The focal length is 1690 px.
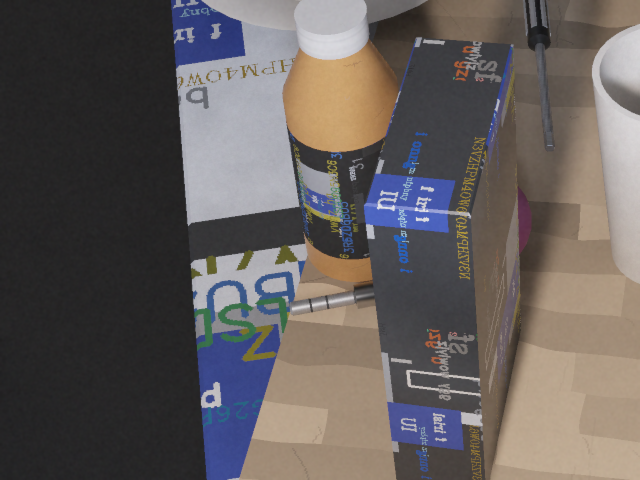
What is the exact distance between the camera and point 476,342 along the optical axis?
2.013 ft

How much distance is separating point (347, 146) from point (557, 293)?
0.400ft

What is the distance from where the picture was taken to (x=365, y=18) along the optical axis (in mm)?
688

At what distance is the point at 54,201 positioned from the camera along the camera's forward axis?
2178 millimetres

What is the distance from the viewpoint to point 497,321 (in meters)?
0.661

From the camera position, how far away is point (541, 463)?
69.1 cm

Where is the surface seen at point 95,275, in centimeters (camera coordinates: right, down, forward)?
(-27.7, 4.4, 207.8)

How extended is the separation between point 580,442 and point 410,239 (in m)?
0.161

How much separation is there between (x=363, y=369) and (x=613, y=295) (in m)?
0.117

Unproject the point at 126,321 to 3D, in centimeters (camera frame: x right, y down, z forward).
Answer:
(-23.2, 9.8, 201.9)

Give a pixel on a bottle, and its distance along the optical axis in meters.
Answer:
(336, 130), 0.705 meters

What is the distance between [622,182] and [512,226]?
62 millimetres

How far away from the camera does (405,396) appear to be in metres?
0.647

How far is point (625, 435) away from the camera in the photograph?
0.697 m

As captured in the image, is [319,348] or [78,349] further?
[78,349]

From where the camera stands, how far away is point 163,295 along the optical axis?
204.3cm

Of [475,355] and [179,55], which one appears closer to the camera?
[475,355]

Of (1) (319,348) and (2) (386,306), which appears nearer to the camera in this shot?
(2) (386,306)
